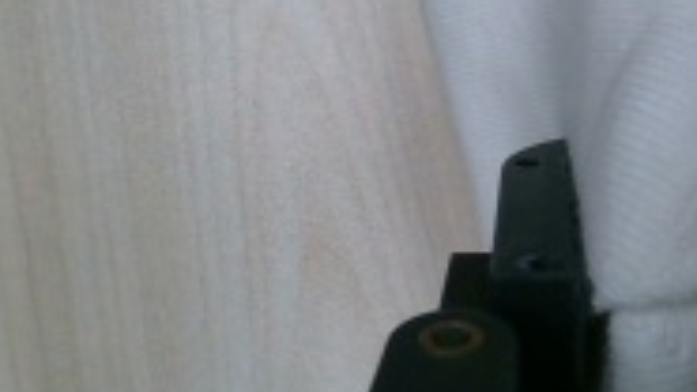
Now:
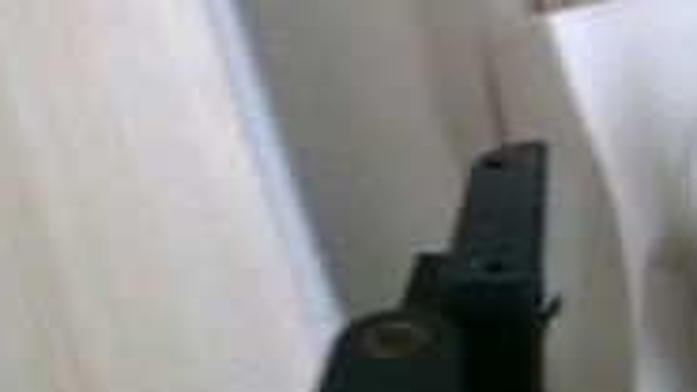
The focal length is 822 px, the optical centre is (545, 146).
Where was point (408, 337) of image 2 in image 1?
on the gripper
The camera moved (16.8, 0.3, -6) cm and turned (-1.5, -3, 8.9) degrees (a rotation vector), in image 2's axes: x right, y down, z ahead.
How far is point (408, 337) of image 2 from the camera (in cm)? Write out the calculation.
Match in image 1: it moves with the camera, so can't triangulate
Depth by eye ≈ 6.8 cm
